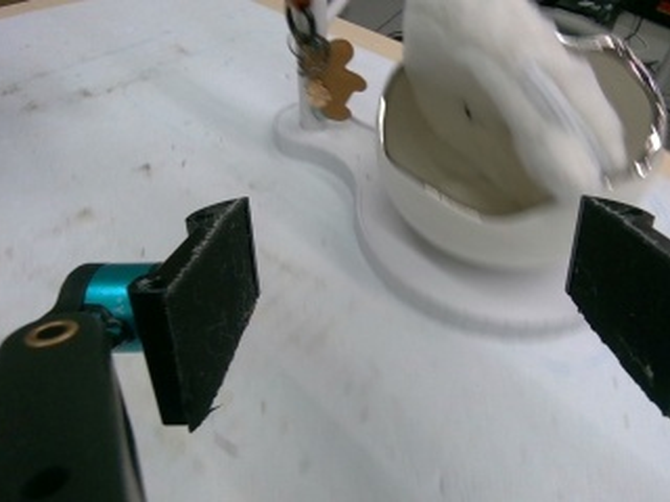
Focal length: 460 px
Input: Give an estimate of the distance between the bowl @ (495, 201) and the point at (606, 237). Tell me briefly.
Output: Estimated: 9.6 cm.
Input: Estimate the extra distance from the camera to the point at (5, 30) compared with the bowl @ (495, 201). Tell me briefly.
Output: Estimated 27.3 cm.
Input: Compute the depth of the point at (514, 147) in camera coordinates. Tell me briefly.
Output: Roughly 17.2 cm from the viewpoint.
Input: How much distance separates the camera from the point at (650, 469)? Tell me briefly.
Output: 18.1 cm or so.
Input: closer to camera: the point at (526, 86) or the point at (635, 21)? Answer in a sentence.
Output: I'd say the point at (526, 86).
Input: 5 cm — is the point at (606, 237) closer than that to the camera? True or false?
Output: false
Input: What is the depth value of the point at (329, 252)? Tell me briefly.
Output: Around 26.6 cm.
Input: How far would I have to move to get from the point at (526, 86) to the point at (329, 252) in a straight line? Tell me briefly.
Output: Around 14.3 cm.
